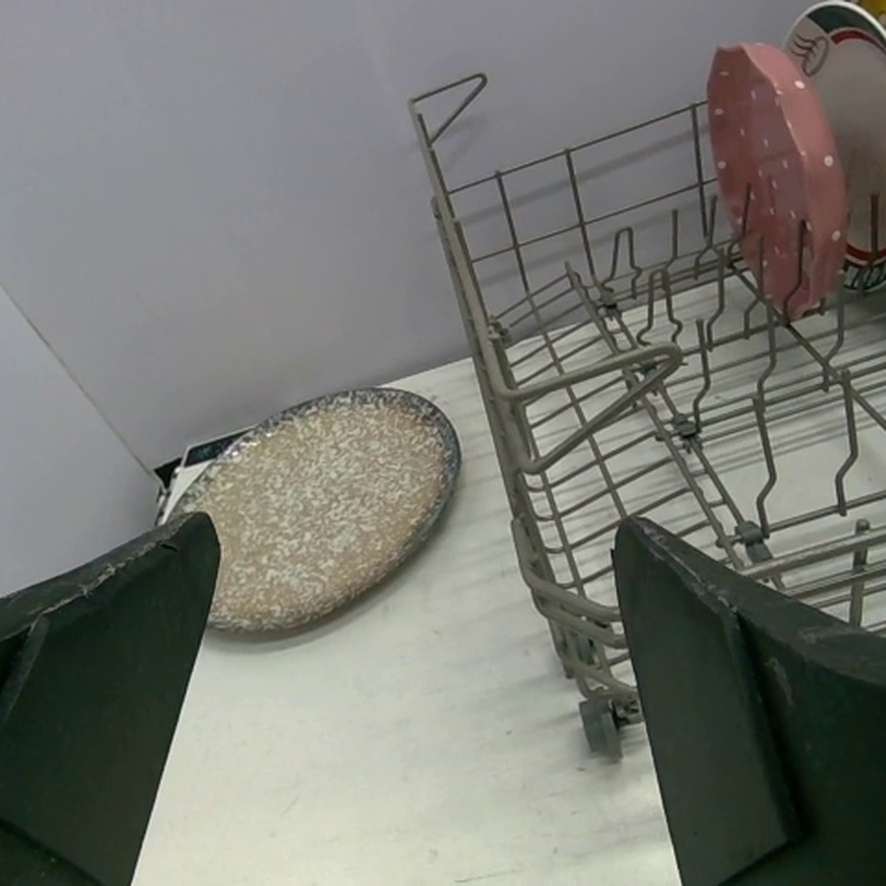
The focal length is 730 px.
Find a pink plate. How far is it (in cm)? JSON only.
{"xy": [781, 183], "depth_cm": 47.3}
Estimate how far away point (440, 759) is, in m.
0.413
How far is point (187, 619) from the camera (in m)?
0.134
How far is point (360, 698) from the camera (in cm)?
46.1
